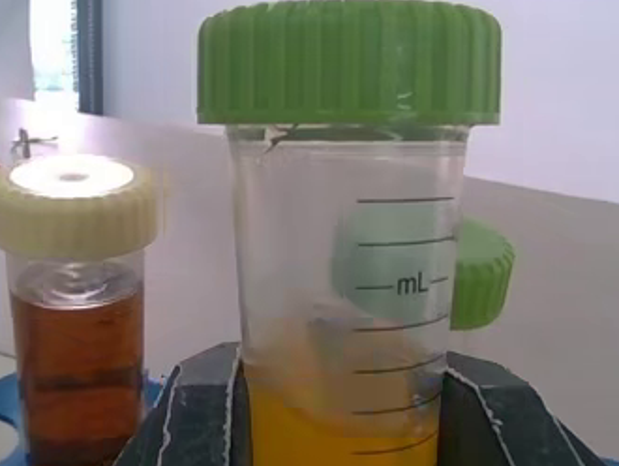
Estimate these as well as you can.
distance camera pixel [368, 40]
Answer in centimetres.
7.0cm
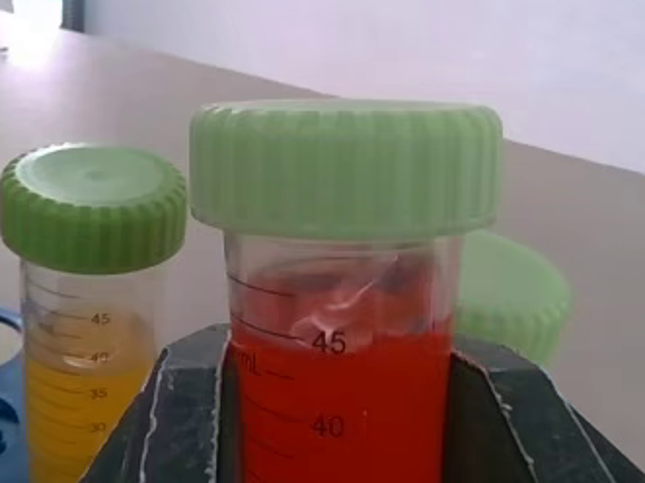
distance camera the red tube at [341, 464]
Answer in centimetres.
8.3cm
